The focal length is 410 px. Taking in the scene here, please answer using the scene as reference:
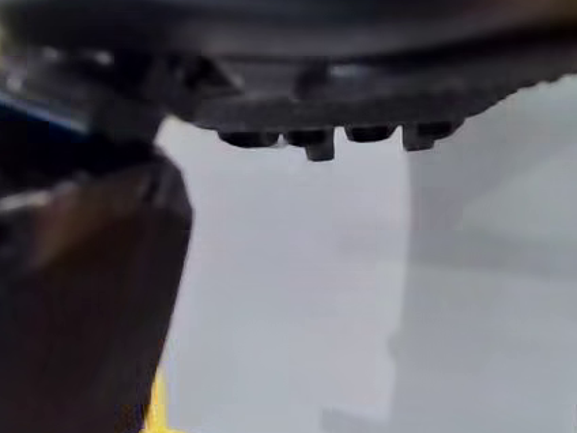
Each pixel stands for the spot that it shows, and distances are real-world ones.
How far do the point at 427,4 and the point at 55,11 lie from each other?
0.142ft

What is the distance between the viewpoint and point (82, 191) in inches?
1.91

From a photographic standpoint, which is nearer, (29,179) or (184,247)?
(29,179)

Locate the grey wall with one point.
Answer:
[304,332]

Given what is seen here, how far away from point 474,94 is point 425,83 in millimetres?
12

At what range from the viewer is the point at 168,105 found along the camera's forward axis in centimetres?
6.2

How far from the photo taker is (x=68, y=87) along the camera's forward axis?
0.170 ft

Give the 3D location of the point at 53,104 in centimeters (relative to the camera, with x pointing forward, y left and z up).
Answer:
(5.2, 2.9, 1.4)

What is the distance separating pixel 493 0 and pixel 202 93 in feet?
0.14

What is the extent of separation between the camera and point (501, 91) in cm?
6.7

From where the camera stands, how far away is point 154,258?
6.3 cm

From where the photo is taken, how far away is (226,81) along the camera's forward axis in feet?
0.20

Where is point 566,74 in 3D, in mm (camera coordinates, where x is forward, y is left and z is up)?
(62, -43, 22)

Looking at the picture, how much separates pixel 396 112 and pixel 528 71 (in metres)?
0.02

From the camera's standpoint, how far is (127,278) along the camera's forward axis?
0.06 meters

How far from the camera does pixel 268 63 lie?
56 millimetres
